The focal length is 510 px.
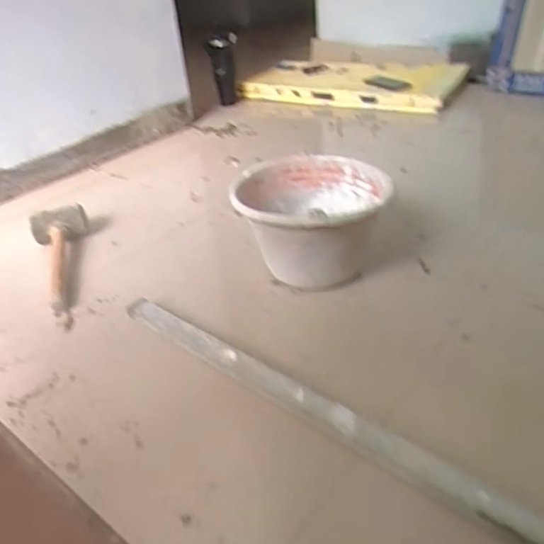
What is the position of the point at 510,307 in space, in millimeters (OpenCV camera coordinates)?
(364, 55, 779)

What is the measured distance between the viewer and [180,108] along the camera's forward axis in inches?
61.40

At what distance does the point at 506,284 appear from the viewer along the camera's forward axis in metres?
0.836

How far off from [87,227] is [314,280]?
524 millimetres

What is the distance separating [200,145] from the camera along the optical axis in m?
1.502

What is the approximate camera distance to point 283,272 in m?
0.849

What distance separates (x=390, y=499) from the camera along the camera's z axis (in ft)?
1.694

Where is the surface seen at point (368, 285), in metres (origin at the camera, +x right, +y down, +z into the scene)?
(0.160, 0.022, 0.846)

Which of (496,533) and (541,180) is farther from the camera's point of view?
(541,180)

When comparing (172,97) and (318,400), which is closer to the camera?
(318,400)

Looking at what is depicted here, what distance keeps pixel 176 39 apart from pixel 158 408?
110.7 centimetres

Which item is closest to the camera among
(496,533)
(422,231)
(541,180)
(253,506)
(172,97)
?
(496,533)

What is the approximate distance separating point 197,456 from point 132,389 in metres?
0.152

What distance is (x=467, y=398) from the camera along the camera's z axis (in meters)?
0.651

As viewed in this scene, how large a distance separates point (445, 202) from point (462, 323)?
391mm

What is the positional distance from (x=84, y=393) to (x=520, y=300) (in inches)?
25.88

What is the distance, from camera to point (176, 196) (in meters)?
1.219

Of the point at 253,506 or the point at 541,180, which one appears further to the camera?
the point at 541,180

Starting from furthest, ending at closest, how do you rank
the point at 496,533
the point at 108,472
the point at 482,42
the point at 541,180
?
the point at 482,42 > the point at 541,180 > the point at 108,472 > the point at 496,533

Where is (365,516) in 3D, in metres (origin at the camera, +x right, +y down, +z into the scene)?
(0.093, 0.243, 0.507)

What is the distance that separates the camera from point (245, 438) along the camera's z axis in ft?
1.981

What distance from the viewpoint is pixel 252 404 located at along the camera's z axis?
2.104ft

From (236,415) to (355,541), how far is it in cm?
20.6
